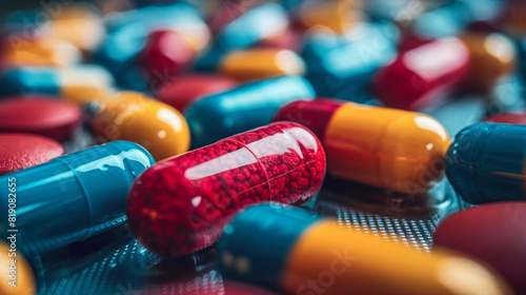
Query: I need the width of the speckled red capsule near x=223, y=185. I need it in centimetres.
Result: 0.7cm
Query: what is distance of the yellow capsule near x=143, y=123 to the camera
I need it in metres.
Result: 0.099m
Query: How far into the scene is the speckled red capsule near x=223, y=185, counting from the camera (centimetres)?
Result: 8.2cm
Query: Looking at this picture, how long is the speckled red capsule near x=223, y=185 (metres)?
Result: 0.019m
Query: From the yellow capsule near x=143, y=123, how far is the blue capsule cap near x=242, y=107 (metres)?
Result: 0.012m
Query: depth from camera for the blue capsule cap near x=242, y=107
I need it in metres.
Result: 0.104m
